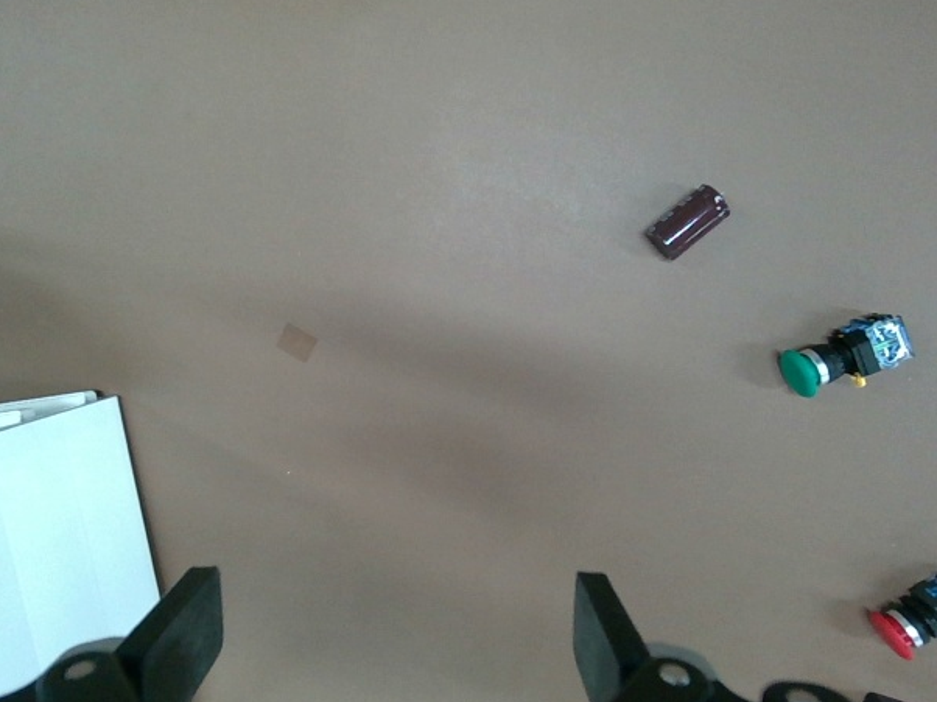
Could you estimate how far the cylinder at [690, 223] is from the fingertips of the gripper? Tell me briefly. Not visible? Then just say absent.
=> Around 0.362 metres, I'd say.
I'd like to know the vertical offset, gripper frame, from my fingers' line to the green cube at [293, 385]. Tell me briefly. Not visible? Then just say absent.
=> absent
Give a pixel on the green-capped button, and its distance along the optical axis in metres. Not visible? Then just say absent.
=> [841, 355], 0.434 metres
